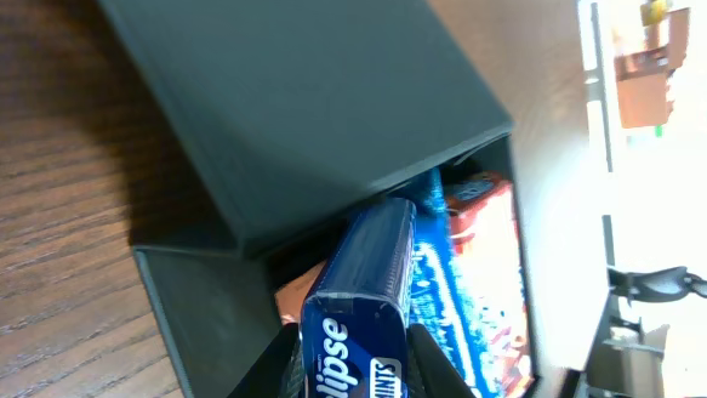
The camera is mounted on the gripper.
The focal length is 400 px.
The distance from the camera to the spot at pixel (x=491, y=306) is nine inches.
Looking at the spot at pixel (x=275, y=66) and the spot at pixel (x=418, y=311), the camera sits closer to the spot at pixel (x=275, y=66).
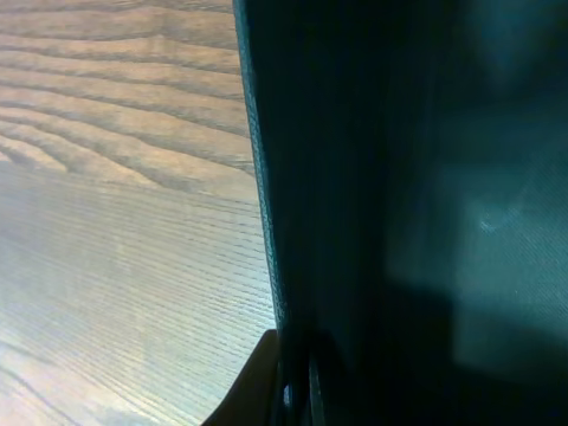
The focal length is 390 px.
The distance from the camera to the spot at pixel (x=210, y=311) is eight inches.
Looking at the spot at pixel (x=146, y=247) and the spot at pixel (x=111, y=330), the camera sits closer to the spot at pixel (x=146, y=247).
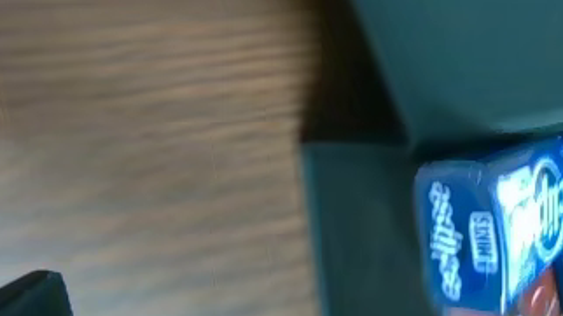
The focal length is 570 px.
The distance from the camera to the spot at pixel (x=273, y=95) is nine inches.
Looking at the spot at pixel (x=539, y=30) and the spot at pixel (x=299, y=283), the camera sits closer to the spot at pixel (x=539, y=30).
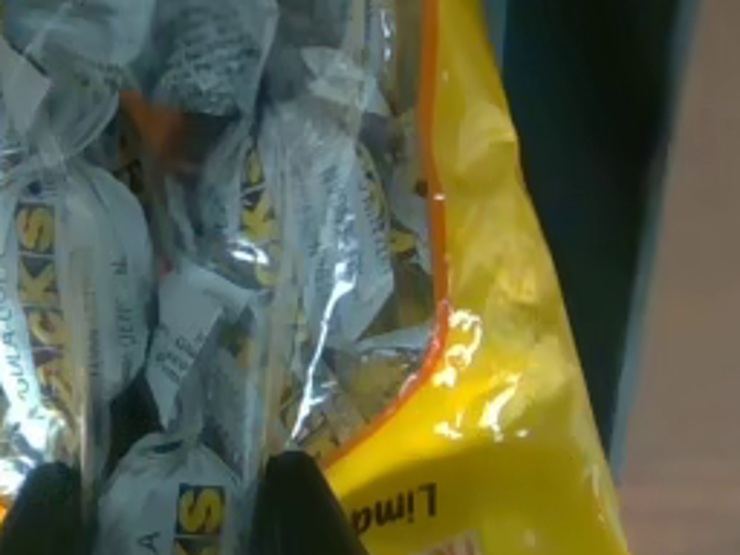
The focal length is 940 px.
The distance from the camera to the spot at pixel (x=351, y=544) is three inches.
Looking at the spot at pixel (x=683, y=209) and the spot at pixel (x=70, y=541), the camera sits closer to the spot at pixel (x=70, y=541).
